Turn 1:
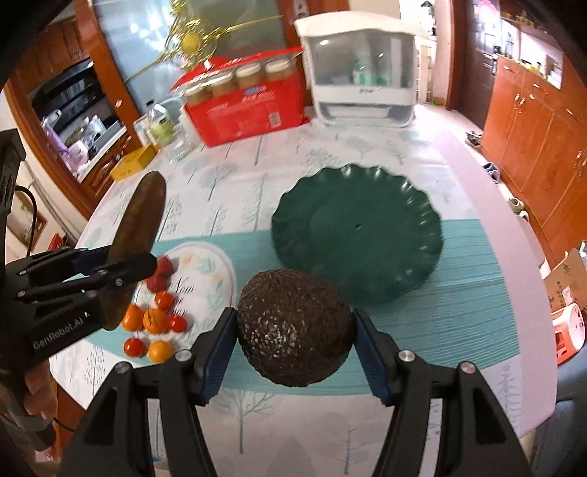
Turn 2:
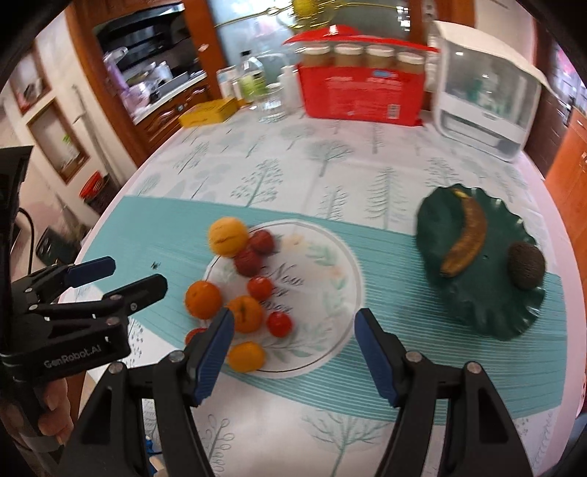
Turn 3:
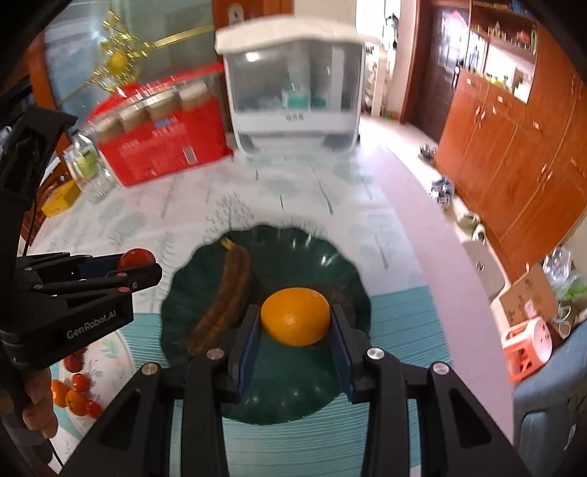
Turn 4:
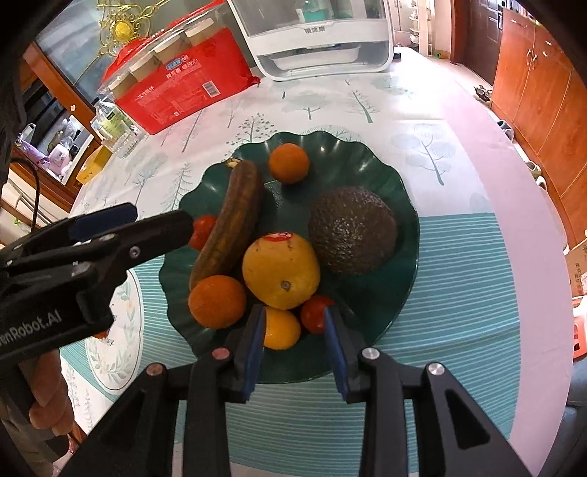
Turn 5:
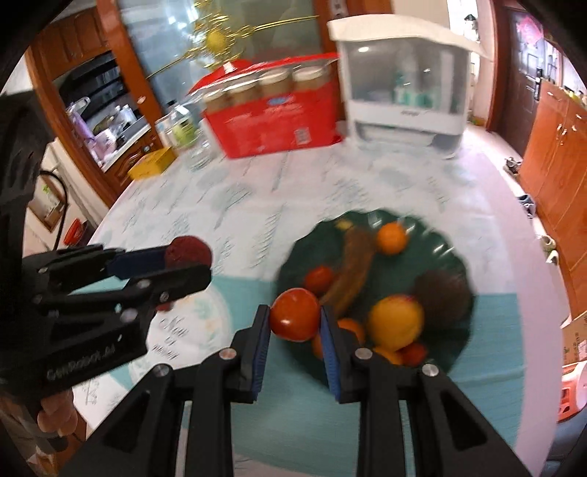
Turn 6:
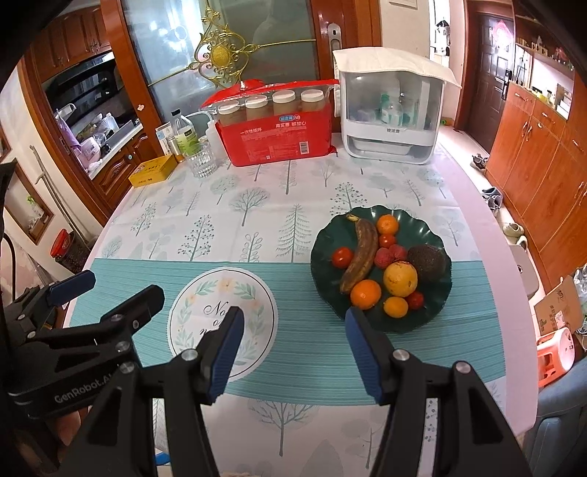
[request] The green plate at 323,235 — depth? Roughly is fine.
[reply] 0.38 m
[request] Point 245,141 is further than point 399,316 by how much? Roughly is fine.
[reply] 0.23 m
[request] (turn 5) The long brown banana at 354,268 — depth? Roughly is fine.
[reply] 0.24 m
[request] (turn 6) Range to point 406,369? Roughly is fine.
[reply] 0.07 m
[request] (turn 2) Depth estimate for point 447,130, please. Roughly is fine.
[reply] 0.38 m
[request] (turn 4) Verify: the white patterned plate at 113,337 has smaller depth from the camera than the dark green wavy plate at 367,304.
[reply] no
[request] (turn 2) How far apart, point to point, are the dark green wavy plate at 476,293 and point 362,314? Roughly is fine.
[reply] 0.21 m
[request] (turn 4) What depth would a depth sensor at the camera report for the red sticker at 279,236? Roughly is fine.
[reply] 0.14 m
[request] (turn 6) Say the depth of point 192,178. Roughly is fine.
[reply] 0.60 m
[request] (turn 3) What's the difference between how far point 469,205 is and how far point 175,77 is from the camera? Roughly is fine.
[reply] 1.11 m
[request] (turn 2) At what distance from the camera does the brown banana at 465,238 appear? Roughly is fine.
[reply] 0.22 m
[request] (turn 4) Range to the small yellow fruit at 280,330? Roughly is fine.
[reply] 0.14 m
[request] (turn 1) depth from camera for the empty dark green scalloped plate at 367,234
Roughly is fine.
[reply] 0.29 m
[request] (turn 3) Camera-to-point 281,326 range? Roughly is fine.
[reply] 0.10 m
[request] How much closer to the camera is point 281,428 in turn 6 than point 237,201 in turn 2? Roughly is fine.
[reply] 0.12 m
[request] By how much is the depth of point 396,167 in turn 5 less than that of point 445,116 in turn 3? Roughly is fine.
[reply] 1.39 m
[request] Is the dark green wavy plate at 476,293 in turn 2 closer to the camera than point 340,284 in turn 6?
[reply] yes
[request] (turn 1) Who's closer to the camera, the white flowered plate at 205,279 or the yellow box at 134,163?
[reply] the white flowered plate
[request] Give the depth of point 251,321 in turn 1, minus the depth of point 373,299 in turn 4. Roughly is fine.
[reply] -0.04 m
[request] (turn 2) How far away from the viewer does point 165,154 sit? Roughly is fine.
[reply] 0.52 m
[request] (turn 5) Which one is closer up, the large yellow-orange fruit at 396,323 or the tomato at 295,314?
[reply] the tomato
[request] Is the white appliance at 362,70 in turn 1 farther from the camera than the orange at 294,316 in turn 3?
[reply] yes
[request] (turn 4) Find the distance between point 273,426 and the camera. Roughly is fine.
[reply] 0.14 m
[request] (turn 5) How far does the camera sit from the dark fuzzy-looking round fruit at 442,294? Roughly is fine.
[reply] 0.18 m
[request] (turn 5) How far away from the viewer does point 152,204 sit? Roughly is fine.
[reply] 0.49 m
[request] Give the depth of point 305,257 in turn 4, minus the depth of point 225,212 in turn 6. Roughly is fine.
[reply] -0.35 m
